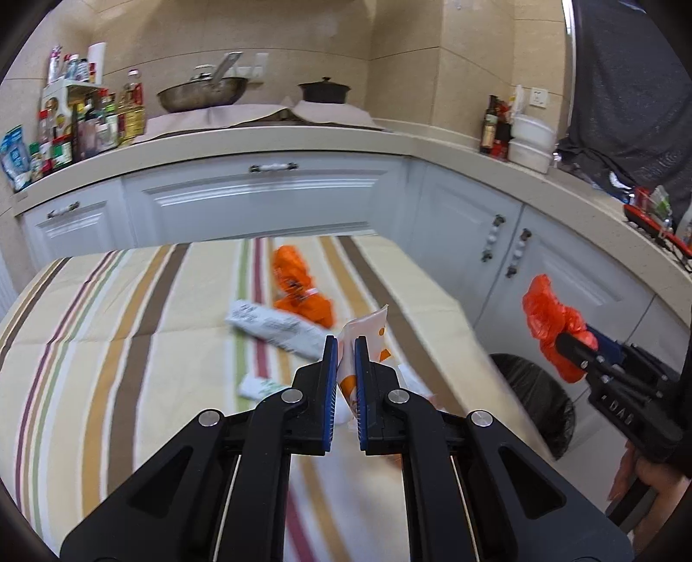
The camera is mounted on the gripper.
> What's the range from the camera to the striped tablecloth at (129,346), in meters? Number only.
0.209
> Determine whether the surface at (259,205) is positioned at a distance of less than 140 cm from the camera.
yes
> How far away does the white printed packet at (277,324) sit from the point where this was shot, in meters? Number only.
0.235
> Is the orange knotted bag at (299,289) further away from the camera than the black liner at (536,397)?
no
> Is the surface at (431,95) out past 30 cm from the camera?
yes
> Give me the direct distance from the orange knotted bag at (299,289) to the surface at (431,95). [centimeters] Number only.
85.6
